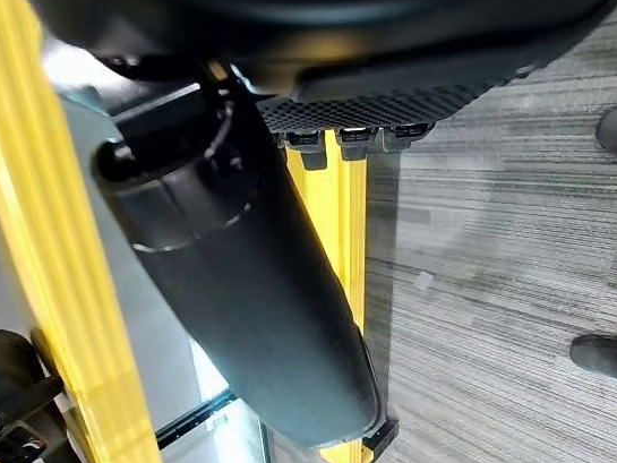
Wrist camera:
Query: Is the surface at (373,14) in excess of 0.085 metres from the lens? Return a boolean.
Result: False
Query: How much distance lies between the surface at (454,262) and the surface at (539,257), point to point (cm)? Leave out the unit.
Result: 14.9
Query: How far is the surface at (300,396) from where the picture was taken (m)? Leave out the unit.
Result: 0.079
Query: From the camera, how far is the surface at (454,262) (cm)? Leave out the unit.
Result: 68.5
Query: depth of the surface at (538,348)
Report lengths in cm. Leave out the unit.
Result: 60.7
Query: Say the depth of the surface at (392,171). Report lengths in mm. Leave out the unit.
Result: 740
